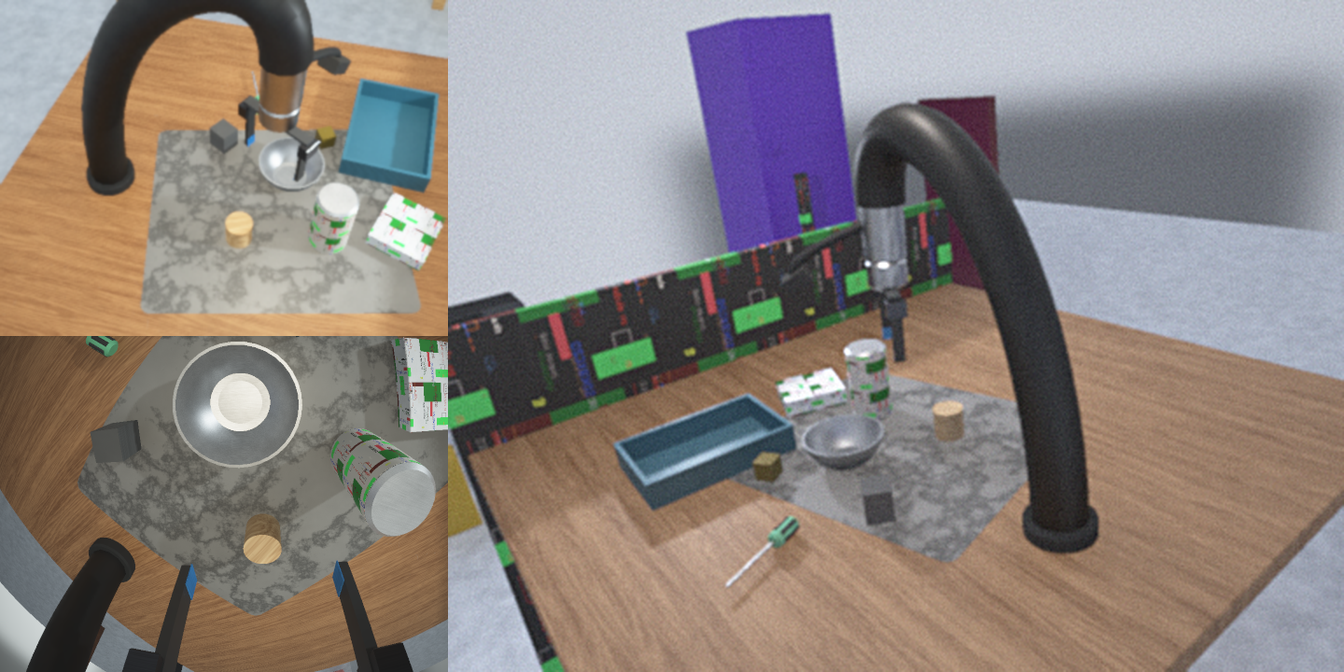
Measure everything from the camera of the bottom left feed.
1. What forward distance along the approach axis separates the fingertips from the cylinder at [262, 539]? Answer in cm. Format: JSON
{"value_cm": 10.6}
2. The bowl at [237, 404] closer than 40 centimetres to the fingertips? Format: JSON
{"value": true}
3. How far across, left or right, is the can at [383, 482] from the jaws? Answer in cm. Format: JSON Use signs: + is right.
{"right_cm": 8.3}
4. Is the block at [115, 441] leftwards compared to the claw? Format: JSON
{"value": true}
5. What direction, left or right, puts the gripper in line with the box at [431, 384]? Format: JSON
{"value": "right"}
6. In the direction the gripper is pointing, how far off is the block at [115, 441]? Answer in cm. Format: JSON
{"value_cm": 11.3}
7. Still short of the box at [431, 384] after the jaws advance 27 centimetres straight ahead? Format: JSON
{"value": false}
